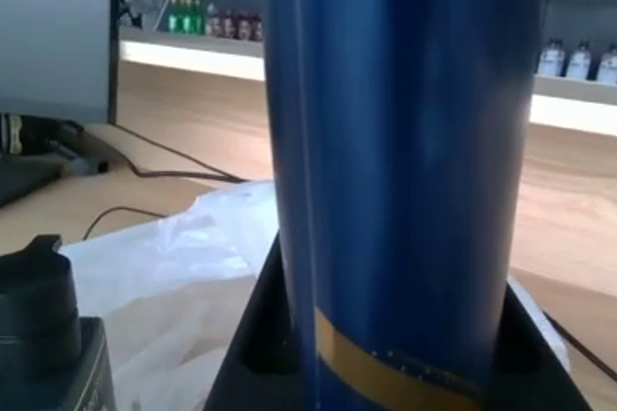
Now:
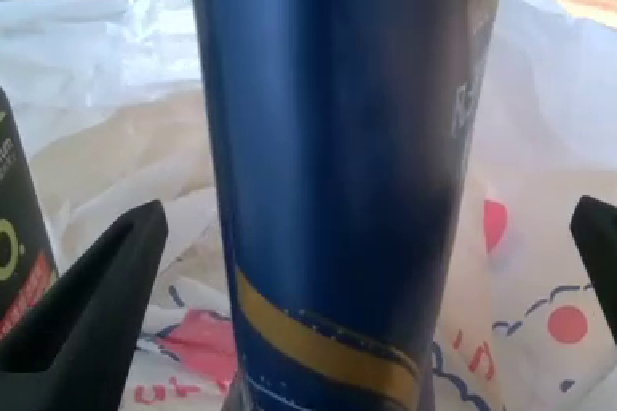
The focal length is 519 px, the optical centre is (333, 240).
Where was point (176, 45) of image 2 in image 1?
[194, 254]
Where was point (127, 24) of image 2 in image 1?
[158, 242]
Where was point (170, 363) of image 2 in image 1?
out of view
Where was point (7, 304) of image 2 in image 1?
out of view
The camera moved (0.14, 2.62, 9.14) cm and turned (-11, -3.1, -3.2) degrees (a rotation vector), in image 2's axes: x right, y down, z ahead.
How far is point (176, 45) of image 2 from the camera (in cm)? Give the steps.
In image 1: (194, 254)
Lens distortion: small
Corrected for the turn = (194, 254) rotated by (11, 3.1, 3.2) degrees = (224, 147)
Parallax in y = 147 − 45 = 102 px
Pixels from centre = 147 − 240 = -93 px
Depth = (focal length × move down − pixels from centre × move ahead) ÷ parallax = (519 × 2.62 − (-93) × 9.14) ÷ 102 = (1359.78 − (-850.02)) ÷ 102 = 2209.8 ÷ 102 = 21.7 cm
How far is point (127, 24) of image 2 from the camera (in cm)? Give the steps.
In image 1: (158, 242)
Lens distortion: small
Corrected for the turn = (158, 242) rotated by (11, 3.1, 3.2) degrees = (189, 133)
Parallax in y = 133 − 24 = 109 px
Pixels from centre = 133 − 240 = -107 px
Depth = (focal length × move down − pixels from centre × move ahead) ÷ parallax = (519 × 2.62 − (-107) × 9.14) ÷ 109 = (1359.78 − (-977.98)) ÷ 109 = 2337.76 ÷ 109 = 21.4 cm
